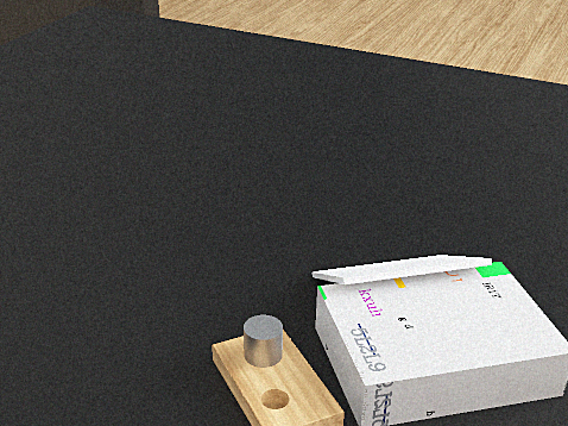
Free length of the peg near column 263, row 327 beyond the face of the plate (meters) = 0.02
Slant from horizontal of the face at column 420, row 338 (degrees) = 0
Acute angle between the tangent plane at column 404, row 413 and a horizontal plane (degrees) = 90
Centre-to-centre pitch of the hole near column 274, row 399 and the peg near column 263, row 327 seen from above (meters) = 0.04
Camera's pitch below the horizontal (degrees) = 31
